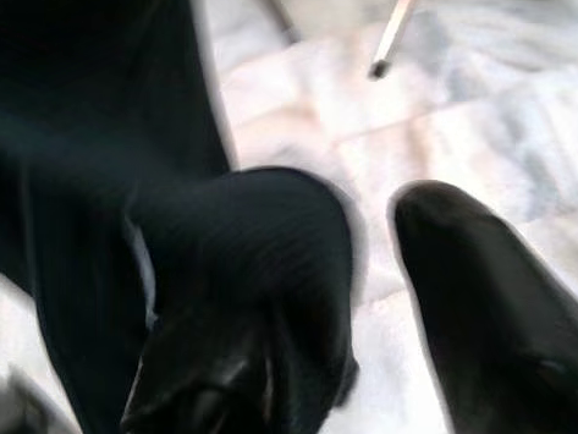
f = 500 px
- distance camera to pixel (402, 204) (inches): 3.7
- pixel (518, 252) vs pixel (438, 121) nearer camera: pixel (518, 252)
- estimated 3D distance, pixel (438, 121) to pixel (566, 223) (inches): 11.5
